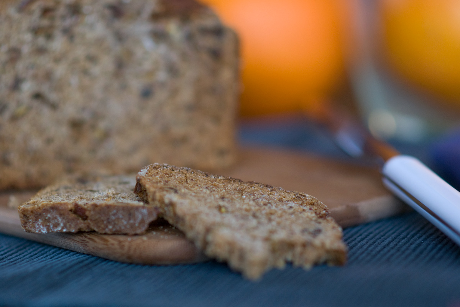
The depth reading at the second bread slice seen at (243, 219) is 249 millimeters.
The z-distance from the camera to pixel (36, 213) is 274 millimeters.
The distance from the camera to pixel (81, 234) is 274 millimeters.
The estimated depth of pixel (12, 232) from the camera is 302 millimeters.
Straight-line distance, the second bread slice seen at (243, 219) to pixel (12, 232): 124 millimeters.
